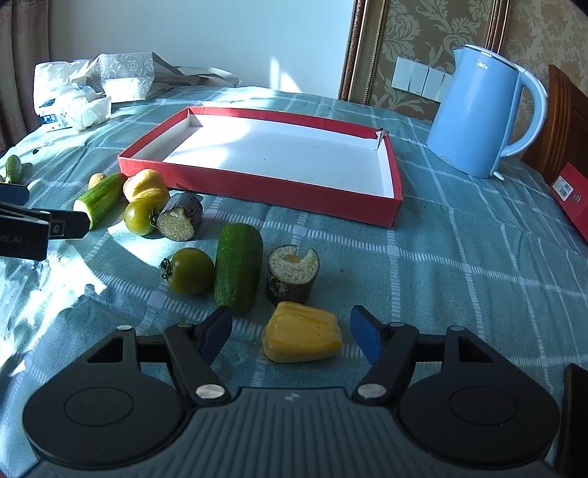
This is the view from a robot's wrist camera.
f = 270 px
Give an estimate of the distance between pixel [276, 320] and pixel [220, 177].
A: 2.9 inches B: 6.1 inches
B: 6.1 inches
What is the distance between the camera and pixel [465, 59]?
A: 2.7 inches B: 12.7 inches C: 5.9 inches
B: 12.7 inches
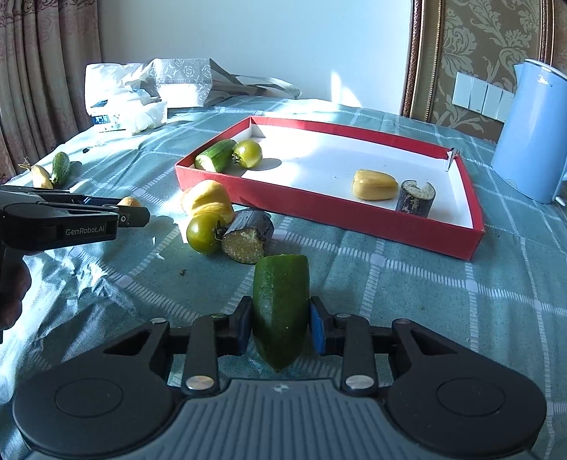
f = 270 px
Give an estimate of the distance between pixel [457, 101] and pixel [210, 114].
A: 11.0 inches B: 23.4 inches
B: 23.4 inches
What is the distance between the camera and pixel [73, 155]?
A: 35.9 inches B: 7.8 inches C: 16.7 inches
C: 16.7 inches
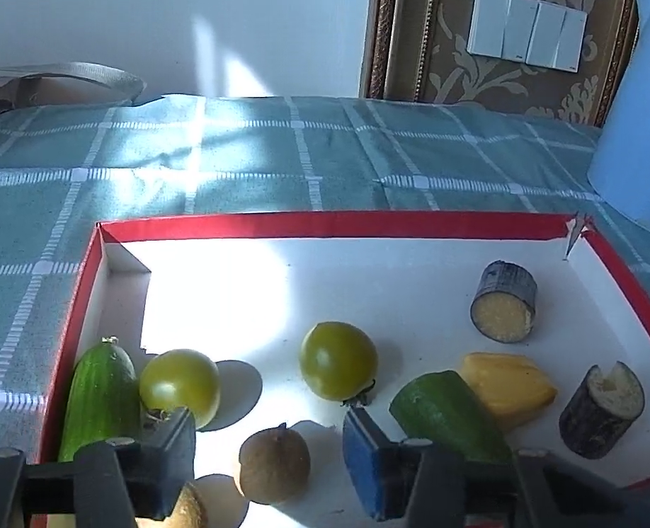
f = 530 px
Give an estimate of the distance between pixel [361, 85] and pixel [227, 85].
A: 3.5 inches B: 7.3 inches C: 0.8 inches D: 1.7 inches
B: 7.3 inches
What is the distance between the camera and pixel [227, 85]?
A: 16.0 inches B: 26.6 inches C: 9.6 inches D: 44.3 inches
B: 26.6 inches
